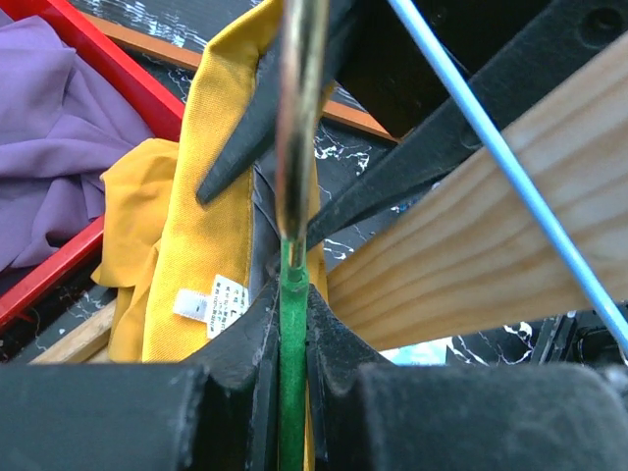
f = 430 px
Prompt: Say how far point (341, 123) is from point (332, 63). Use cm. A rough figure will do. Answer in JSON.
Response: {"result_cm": 37}

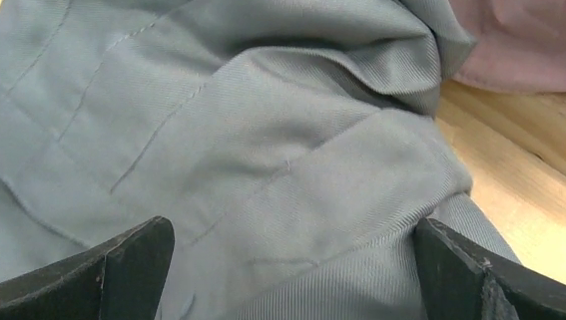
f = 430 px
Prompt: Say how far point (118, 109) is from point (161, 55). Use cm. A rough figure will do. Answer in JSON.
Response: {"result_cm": 3}

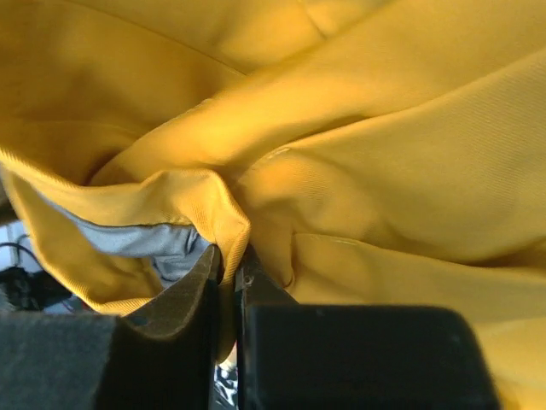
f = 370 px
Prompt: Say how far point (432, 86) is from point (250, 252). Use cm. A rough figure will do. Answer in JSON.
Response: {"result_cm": 9}

